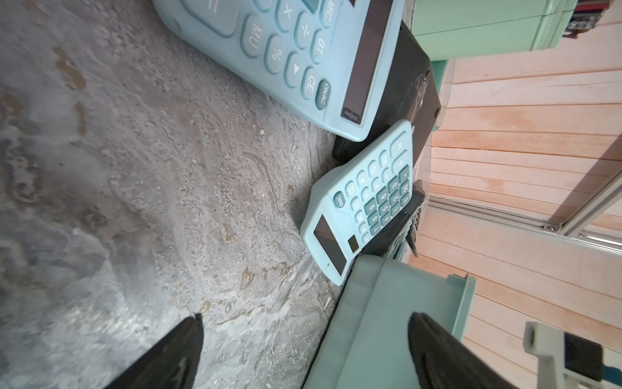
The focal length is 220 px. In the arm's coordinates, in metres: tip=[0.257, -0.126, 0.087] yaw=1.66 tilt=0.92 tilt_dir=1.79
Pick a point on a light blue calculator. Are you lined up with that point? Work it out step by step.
Light blue calculator: at (361, 193)
Where the gripper would land if it went straight down: (213, 258)
Gap right in the image ≈ 0.126 m
Gap up in the image ≈ 0.014 m
Image right, in the arm's axes = (cos(yaw), sin(yaw)) = (cos(1.66), sin(1.66)) = (-0.089, 0.996)
Image up, in the arm's axes = (-sin(yaw), cos(yaw)) = (-0.996, -0.089)
Move = gap right × image right + gap up × image up = 0.126 × (-0.089, 0.996) + 0.014 × (-0.996, -0.089) = (-0.025, 0.124) m
New position = tip + move = (0.257, -0.126) + (-0.025, 0.124) = (0.232, -0.002) m
Distance to move = √((-0.025)² + 0.124²) = 0.126 m
Lined up (within 0.02 m)? 0.126 ≥ 0.02, so no
